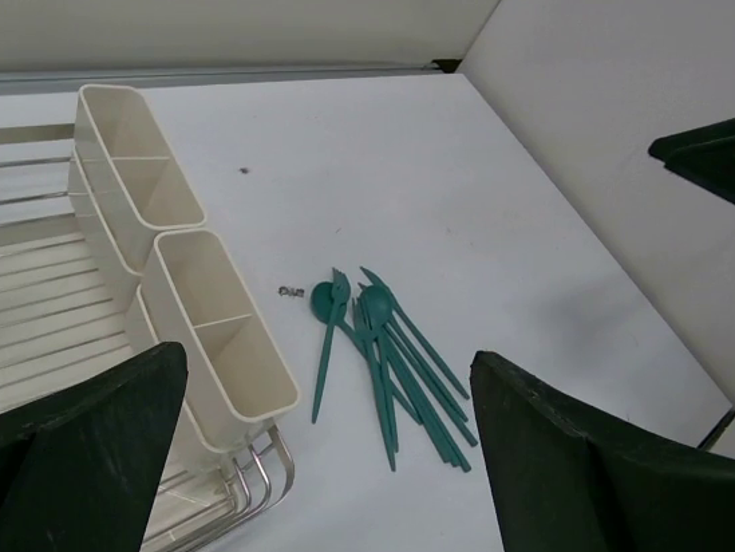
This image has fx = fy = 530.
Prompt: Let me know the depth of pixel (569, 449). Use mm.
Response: 82 millimetres

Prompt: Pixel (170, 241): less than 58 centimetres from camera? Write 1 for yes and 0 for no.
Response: 1

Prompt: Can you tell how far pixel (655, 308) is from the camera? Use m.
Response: 0.828 metres

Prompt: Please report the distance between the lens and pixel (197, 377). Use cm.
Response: 28.7 centimetres

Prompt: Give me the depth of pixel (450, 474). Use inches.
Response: 20.0 inches

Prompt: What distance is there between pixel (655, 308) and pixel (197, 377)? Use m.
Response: 0.765 metres

